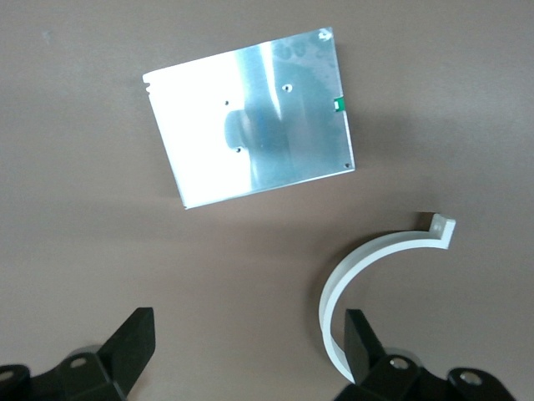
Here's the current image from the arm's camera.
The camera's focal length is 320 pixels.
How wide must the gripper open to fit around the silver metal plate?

Probably around 0.129 metres.

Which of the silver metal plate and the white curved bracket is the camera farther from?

Looks like the white curved bracket.

